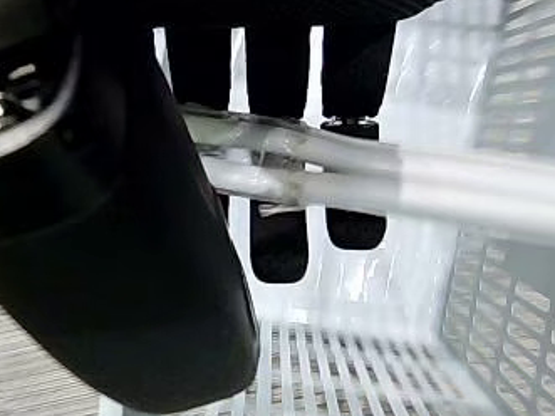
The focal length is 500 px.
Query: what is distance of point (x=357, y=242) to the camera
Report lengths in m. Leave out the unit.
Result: 0.150
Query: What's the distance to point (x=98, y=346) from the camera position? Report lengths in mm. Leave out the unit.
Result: 71
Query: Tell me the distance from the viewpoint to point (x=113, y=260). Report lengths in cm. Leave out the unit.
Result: 6.0
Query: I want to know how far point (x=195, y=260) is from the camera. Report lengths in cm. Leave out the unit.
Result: 6.9
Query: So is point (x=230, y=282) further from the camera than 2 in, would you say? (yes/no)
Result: Yes.
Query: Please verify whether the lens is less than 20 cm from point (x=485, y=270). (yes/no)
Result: No.
